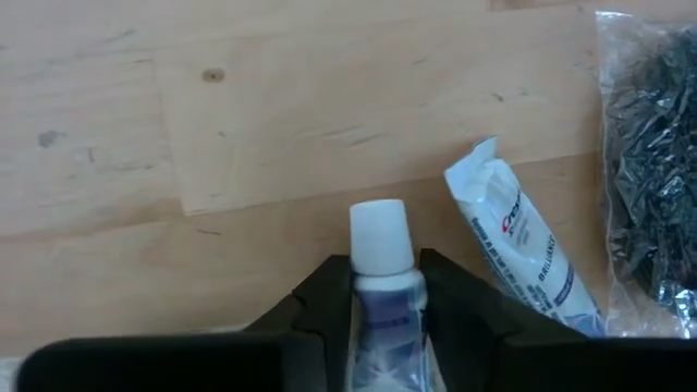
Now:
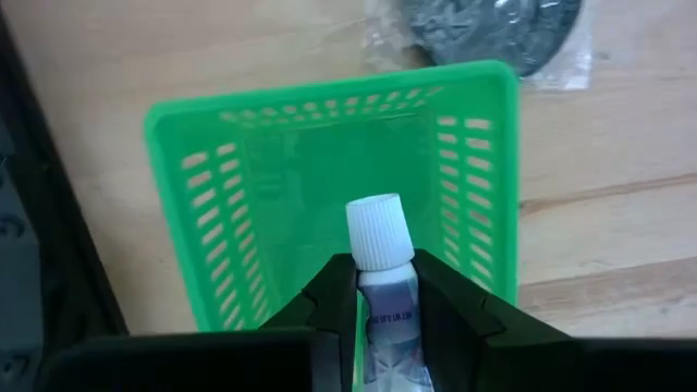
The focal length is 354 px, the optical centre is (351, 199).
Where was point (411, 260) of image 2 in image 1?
on the gripper
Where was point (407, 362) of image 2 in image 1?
moved
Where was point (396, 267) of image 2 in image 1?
moved
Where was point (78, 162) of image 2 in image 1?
out of view
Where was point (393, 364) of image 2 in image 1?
moved
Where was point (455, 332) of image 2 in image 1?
on the gripper
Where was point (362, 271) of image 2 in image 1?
on the gripper
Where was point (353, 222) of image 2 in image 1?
moved
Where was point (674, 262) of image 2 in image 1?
out of view
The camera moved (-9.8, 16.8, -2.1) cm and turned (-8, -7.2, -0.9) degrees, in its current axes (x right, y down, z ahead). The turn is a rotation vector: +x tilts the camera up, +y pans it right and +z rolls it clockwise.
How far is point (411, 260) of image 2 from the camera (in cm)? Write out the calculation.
Same point in image 1: it moves with the camera, so can't triangulate
Estimated depth ≈ 9.9 cm
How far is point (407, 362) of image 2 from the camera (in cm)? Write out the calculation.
Same point in image 1: it moved, so can't triangulate
Estimated depth ≈ 8.9 cm
